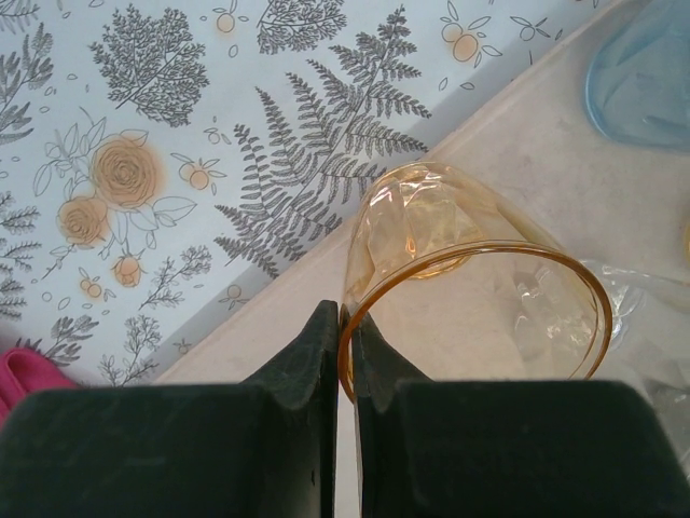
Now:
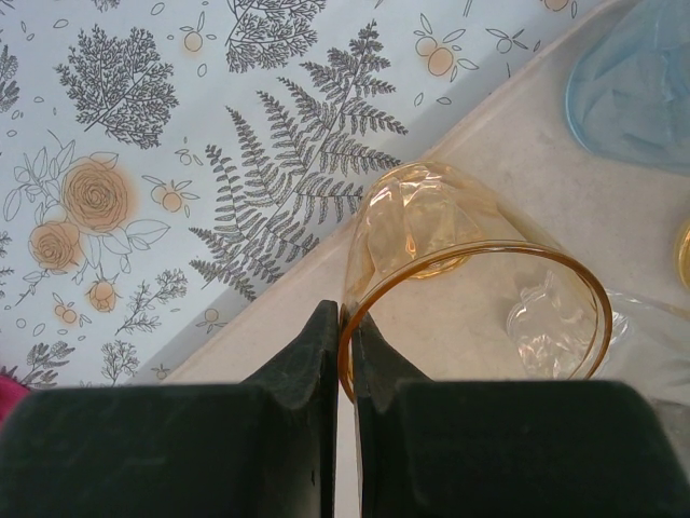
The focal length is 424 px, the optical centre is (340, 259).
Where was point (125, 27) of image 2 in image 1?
[159, 7]
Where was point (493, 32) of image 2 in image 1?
[517, 20]
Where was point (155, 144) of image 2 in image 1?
[185, 122]
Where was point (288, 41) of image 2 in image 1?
[318, 24]
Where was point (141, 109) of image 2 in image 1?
[172, 88]
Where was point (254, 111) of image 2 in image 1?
[283, 92]
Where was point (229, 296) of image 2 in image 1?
[252, 273]
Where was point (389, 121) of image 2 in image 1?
[414, 104]
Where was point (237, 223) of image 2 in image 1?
[263, 202]
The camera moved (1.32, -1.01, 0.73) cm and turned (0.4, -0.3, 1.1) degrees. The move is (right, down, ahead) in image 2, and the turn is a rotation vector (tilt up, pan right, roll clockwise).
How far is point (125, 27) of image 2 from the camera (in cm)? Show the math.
In image 1: (159, 7)
Lens distortion: small
Without the rotation = (159, 7) rotated by (-0.4, 0.3, -1.1) degrees = (158, 15)
Shift in x = 158 − 125 = 33 px
Pixels from centre = 158 − 340 = -182 px
Depth = (focal length × move right − pixels from centre × move ahead) ÷ shift = (424 × 1.32 − (-182) × 0.73) ÷ 33 = (559.68 − (-132.86)) ÷ 33 = 692.54 ÷ 33 = 21.0 cm
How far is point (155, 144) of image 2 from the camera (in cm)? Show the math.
In image 1: (185, 122)
Lens distortion: small
Without the rotation = (185, 122) rotated by (-0.4, 0.3, -1.1) degrees = (185, 128)
Shift in x = 185 − 155 = 30 px
Pixels from centre = 185 − 340 = -155 px
Depth = (focal length × move right − pixels from centre × move ahead) ÷ shift = (424 × 1.32 − (-155) × 0.73) ÷ 30 = (559.68 − (-113.15)) ÷ 30 = 672.83 ÷ 30 = 22.4 cm
